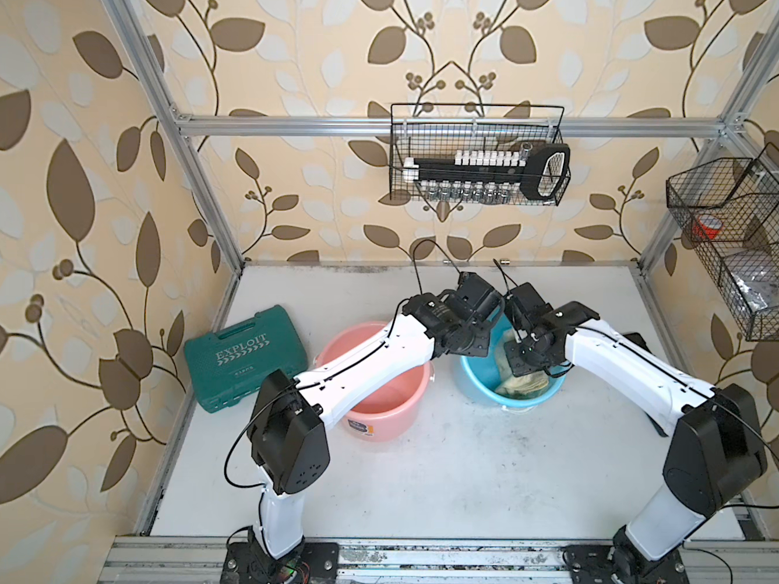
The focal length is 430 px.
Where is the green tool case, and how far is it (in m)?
(227, 365), 0.962 m
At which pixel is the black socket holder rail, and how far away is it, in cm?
(493, 176), 87.1 cm
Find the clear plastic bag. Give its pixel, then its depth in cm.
(759, 285), 73.8 cm
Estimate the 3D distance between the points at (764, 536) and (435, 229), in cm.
96.3
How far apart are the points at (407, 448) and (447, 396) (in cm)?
14.9
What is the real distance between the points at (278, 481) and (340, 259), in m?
0.830
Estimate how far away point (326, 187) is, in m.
1.069
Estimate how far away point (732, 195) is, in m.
0.883
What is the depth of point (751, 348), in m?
0.888
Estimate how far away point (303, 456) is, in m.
0.458
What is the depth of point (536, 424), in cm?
92.5
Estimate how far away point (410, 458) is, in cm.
88.4
